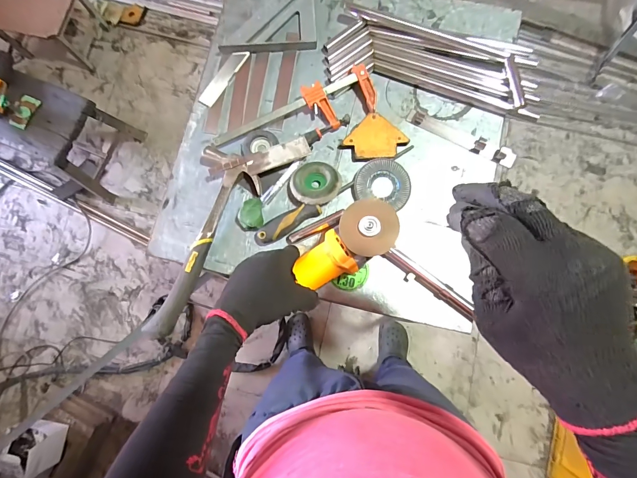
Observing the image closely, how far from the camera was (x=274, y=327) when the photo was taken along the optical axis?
1.426m

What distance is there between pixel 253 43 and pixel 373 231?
1.421 feet

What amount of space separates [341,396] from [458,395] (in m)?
1.099

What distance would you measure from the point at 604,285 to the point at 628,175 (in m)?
1.801

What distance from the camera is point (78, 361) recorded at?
1.443 meters

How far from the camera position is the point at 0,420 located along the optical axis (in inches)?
56.38

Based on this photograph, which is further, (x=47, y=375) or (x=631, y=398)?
(x=47, y=375)

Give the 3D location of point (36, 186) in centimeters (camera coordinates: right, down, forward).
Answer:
(-130.6, -24.2, 156.9)

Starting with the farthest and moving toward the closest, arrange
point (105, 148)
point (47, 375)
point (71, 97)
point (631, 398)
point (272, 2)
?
point (105, 148)
point (47, 375)
point (71, 97)
point (272, 2)
point (631, 398)

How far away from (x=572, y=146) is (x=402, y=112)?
1.362m

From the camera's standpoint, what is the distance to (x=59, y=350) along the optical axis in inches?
57.68

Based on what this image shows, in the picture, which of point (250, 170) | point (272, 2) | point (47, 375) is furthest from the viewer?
point (47, 375)

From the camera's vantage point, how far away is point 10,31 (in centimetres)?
160.2

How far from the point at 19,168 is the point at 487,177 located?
6.578 feet

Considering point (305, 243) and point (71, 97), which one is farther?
point (71, 97)

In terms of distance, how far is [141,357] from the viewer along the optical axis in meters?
1.439

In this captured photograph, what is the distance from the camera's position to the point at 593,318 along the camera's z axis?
0.652 feet

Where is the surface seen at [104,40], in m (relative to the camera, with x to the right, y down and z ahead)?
(-1.090, -1.011, 1.729)

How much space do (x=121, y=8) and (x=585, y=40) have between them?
7.530 feet

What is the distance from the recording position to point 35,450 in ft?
3.808

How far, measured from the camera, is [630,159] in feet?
4.978

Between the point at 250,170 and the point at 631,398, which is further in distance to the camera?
the point at 250,170

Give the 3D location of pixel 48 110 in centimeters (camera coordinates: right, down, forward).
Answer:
(-91.9, -43.9, 115.5)
